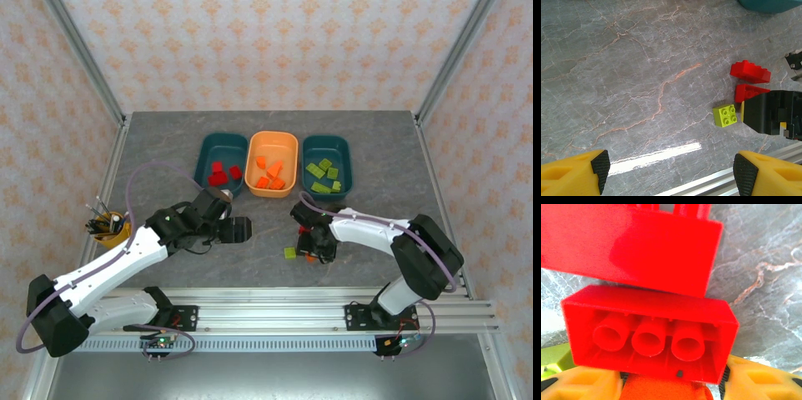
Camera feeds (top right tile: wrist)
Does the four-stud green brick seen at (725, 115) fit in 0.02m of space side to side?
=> No.
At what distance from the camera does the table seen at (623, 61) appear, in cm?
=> Around 22.4cm.
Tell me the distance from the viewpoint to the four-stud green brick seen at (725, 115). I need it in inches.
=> I'd estimate 10.3in.
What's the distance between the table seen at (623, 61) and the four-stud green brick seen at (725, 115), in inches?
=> Roughly 7.0in in a straight line.
